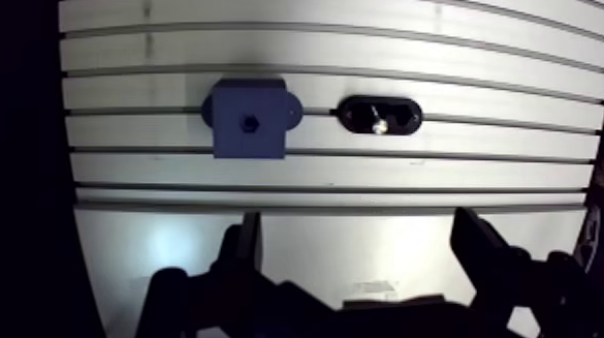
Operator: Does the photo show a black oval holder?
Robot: Yes.
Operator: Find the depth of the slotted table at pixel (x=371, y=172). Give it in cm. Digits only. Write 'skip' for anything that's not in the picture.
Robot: 50.1
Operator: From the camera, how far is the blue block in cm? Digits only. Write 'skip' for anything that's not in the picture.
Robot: 40.4
